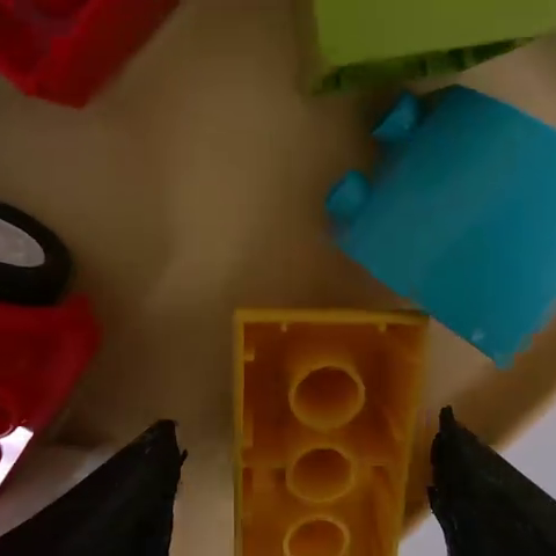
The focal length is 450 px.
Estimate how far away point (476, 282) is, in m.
0.069
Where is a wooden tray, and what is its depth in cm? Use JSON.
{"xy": [188, 150], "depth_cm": 8.7}
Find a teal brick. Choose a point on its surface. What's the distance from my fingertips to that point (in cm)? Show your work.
Where the fingertips would meet: pixel (304, 446), depth ≈ 9.5 cm
Teal brick: pixel (495, 213), depth ≈ 6.8 cm
Forward = object depth − fingertip depth = 6.8 − 9.5 = -2.7 cm
Right of the fingertips ≈ 2.9 cm
Down from the fingertips ≈ -4.5 cm
Total distance = √(forward² + right² + down²) = √((-2.7)² + 2.9² + (-4.5)²) = 6.0 cm
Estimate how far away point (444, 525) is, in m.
0.088
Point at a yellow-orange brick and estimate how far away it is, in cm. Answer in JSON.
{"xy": [320, 440], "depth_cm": 8.1}
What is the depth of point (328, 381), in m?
0.083
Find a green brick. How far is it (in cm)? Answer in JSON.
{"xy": [431, 29], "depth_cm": 5.6}
